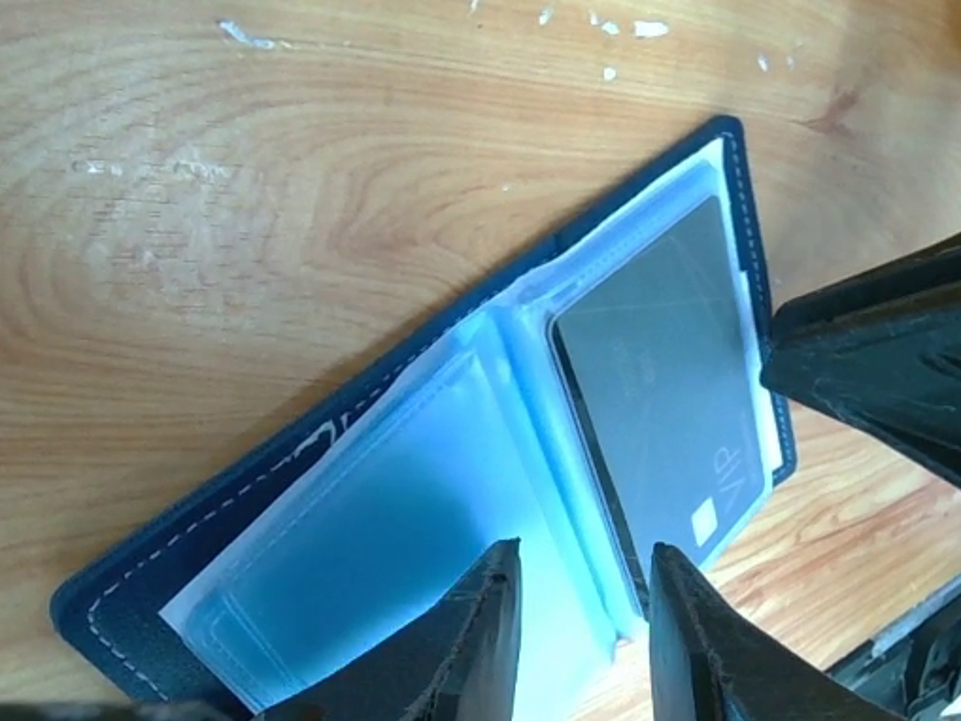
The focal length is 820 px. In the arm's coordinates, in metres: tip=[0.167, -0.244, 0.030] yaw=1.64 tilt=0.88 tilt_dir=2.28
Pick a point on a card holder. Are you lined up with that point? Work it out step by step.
Card holder: at (444, 461)
Where the gripper would land, going straight down: (512, 519)
Offset right in the image ≈ -0.014 m
Offset up in the image ≈ 0.016 m
Image right, in the arm's axes = (cos(yaw), sin(yaw)) = (cos(1.64), sin(1.64)) = (-0.069, 0.998)
Image up, in the arm's axes = (-sin(yaw), cos(yaw)) = (-0.998, -0.069)
Move = offset right × image right + offset up × image up = -0.014 × (-0.069, 0.998) + 0.016 × (-0.998, -0.069) = (-0.015, -0.015) m
Target = tip + move = (0.167, -0.244) + (-0.015, -0.015) = (0.152, -0.259) m
Length of the move = √((-0.015)² + (-0.015)²) = 0.021 m
Lined up (within 0.02 m)? 0.021 ≥ 0.02, so no
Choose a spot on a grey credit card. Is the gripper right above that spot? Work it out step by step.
Grey credit card: at (650, 344)
Where the gripper would land, going straight down: (512, 519)
Offset right in the image ≈ 0.036 m
Offset up in the image ≈ 0.030 m
Image right, in the arm's axes = (cos(yaw), sin(yaw)) = (cos(1.64), sin(1.64)) = (-0.069, 0.998)
Image up, in the arm's axes = (-sin(yaw), cos(yaw)) = (-0.998, -0.069)
Move = offset right × image right + offset up × image up = 0.036 × (-0.069, 0.998) + 0.030 × (-0.998, -0.069) = (-0.032, 0.034) m
Target = tip + move = (0.167, -0.244) + (-0.032, 0.034) = (0.135, -0.210) m
Length of the move = √((-0.032)² + 0.034²) = 0.047 m
Lined up (within 0.02 m)? 0.047 ≥ 0.02, so no
